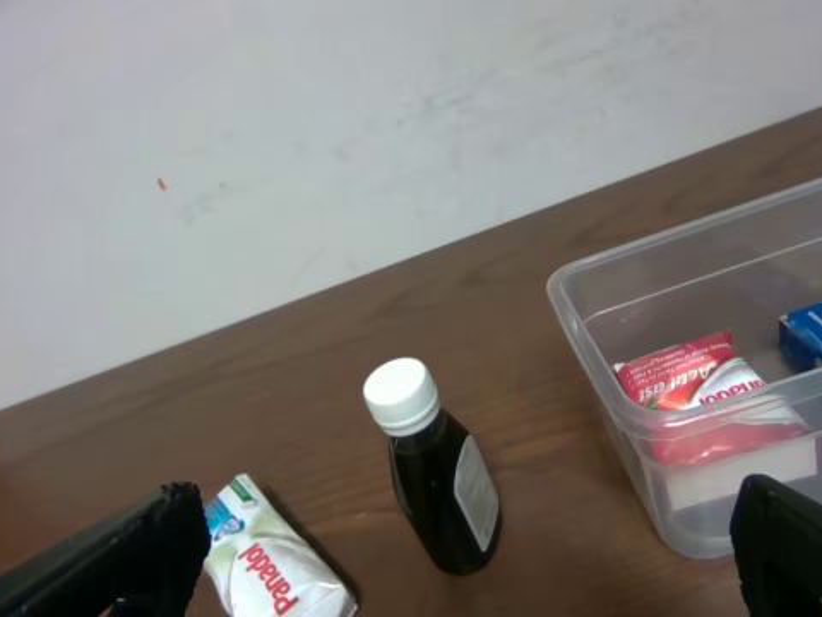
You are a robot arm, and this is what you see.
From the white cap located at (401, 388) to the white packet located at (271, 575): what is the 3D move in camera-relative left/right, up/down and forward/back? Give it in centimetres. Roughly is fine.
7 to the left, 10 down, 4 forward

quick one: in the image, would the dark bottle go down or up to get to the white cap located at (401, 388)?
up

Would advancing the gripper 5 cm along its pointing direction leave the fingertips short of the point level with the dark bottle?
Yes.

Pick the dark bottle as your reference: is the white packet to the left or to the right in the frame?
left

